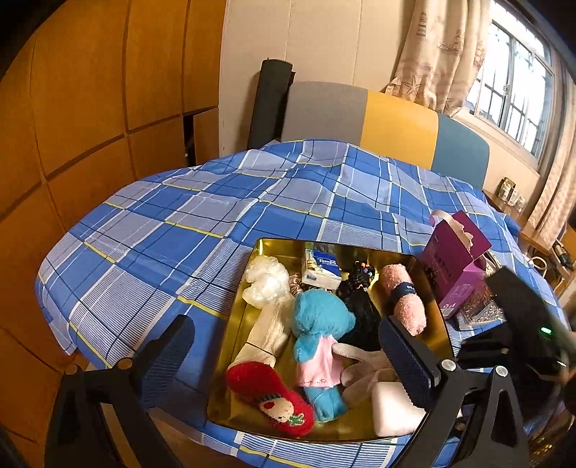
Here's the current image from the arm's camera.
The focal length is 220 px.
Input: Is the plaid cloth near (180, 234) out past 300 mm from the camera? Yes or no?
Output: yes
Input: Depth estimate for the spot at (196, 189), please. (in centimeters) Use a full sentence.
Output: From where the picture was taken, the spot at (196, 189) is about 57.9 cm away.
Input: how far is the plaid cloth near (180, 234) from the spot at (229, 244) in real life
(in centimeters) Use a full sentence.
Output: The estimated distance from the plaid cloth near (180, 234) to the spot at (229, 244) is 11.6 cm.
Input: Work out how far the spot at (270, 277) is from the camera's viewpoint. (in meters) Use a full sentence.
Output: In this image, the depth of the spot at (270, 277) is roughly 0.298 m.
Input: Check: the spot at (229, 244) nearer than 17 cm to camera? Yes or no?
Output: no
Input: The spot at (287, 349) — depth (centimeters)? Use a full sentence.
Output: In camera coordinates, the spot at (287, 349) has a depth of 25.8 cm.
